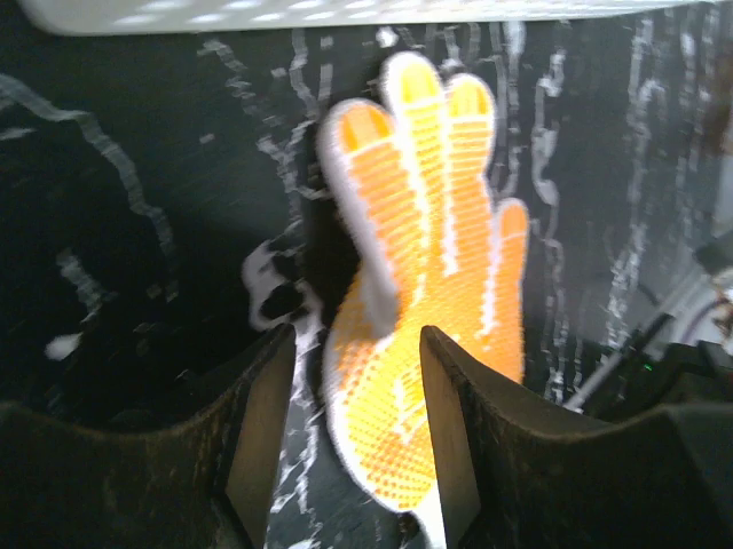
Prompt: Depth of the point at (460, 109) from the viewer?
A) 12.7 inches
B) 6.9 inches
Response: B

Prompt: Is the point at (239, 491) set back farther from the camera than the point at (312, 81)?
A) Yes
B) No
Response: B

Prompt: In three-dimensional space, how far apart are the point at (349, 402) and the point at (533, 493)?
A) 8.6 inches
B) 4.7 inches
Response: B

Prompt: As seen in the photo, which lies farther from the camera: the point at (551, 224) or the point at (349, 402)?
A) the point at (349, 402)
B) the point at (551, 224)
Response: B

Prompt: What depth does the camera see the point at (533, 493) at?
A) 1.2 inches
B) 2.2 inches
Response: B

